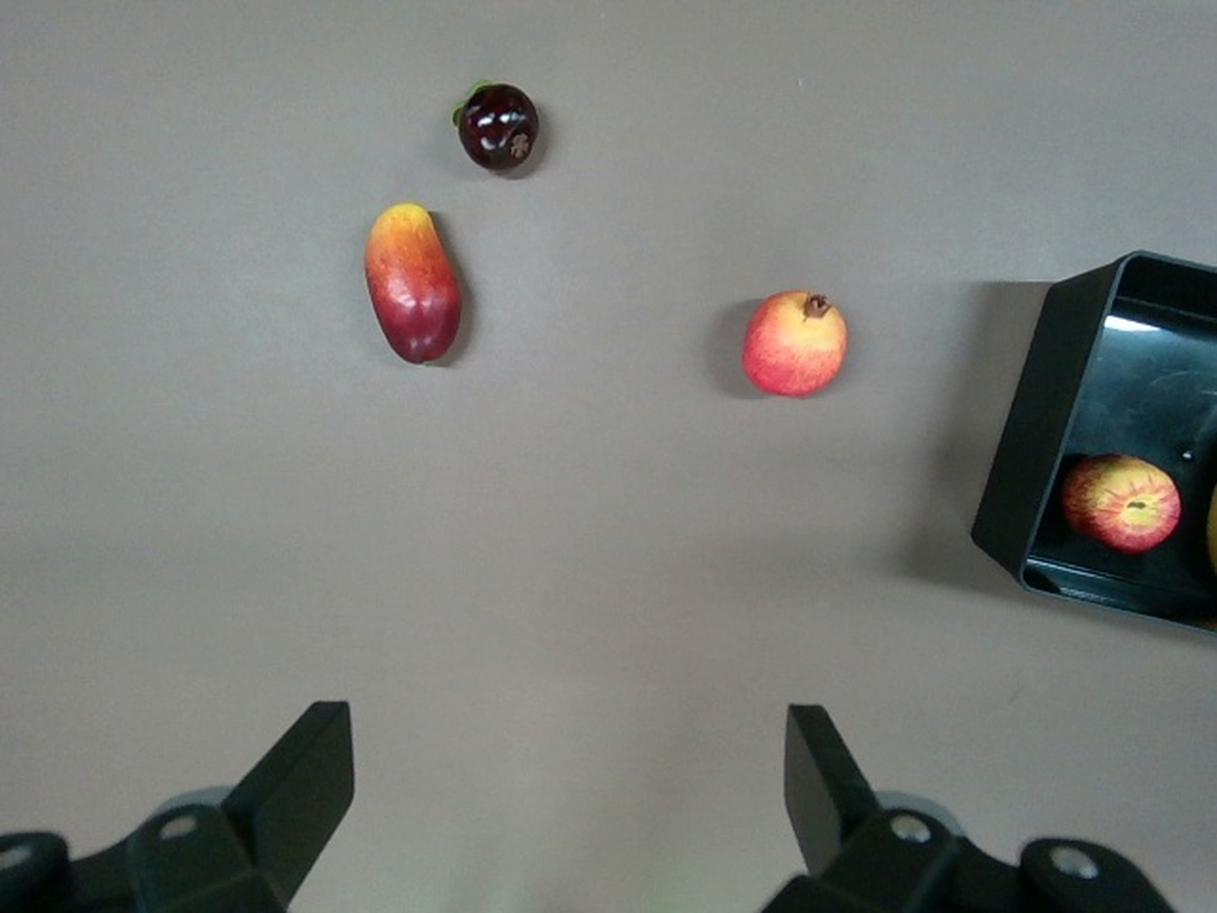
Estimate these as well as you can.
Give your best guess for how wide the apple at (795, 337) is. Probably around 7.1 centimetres.
Could you estimate how far the box at (1117, 379) is from the camera? About 59.4 centimetres.
Give the 3D distance separating the box at (1117, 379) and the apple at (795, 337). They're about 28.8 centimetres apart.
